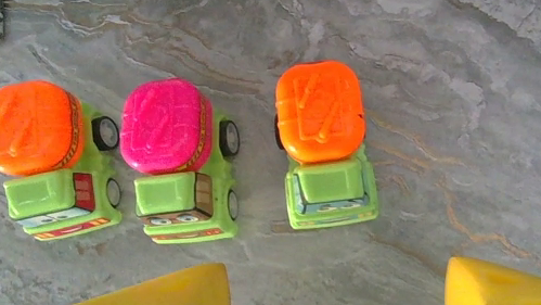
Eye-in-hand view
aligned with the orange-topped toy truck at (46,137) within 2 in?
nope

